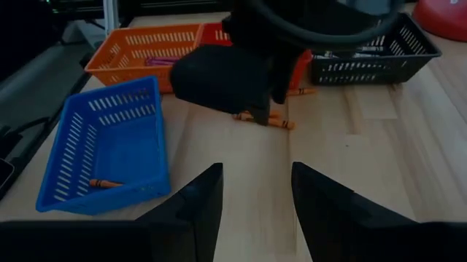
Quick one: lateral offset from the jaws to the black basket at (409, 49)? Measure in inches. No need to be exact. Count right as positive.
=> +9
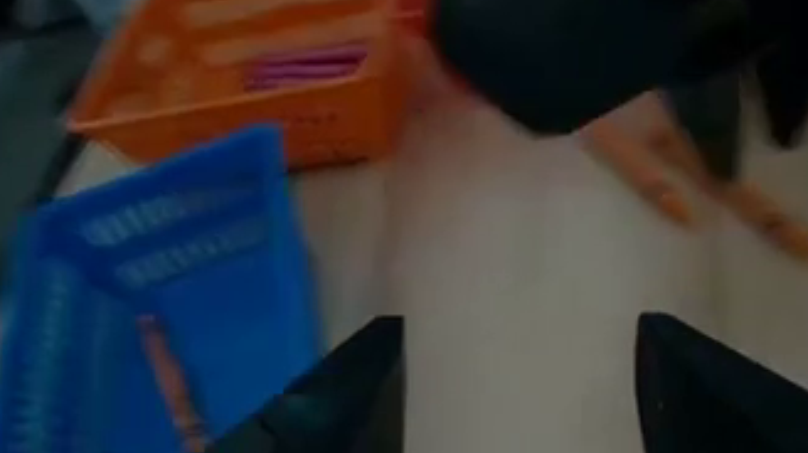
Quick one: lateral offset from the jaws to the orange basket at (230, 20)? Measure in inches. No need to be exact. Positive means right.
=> -5
